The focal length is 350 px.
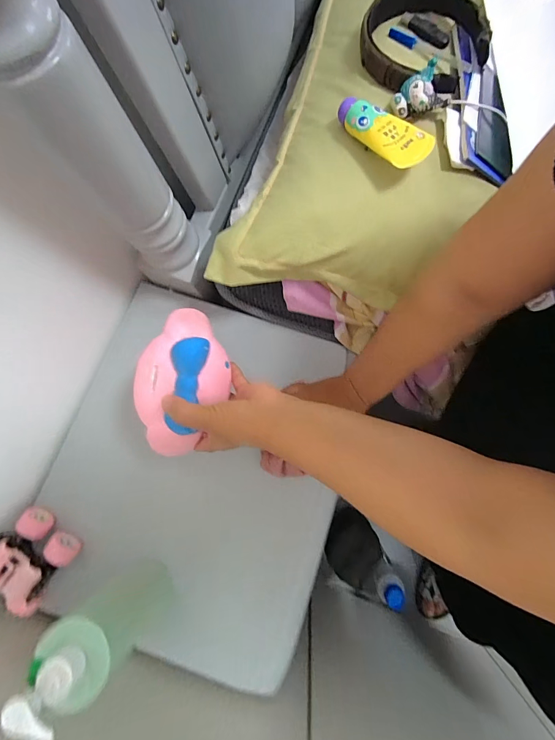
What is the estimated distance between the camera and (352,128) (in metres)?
0.35

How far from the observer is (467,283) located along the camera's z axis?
304mm

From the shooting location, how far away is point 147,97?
34.3 centimetres

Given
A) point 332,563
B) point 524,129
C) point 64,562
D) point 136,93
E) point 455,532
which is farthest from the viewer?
point 332,563

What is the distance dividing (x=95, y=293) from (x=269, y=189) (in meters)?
0.27

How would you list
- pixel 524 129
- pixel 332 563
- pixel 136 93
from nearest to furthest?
pixel 136 93 < pixel 524 129 < pixel 332 563

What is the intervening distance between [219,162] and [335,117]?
0.18 m

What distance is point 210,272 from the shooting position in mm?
434

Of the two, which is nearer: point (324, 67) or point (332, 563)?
point (324, 67)

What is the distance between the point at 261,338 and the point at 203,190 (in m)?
0.23

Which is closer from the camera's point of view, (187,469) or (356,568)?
(187,469)

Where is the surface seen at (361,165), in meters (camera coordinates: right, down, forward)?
(0.097, -0.237, 0.367)

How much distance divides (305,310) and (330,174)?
174mm

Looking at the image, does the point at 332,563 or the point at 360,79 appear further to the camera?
the point at 332,563

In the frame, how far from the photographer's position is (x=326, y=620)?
30.91 inches

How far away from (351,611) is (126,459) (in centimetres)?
62.7

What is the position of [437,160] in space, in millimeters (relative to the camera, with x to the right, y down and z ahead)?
(184, -242, 358)

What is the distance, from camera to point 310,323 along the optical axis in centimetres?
52.6

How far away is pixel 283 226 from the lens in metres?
0.39

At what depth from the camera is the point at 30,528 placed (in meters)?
0.50

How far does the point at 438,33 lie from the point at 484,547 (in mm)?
566

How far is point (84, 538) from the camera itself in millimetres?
510

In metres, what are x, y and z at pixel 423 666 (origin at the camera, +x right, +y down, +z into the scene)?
(0.277, 0.538, 0.696)
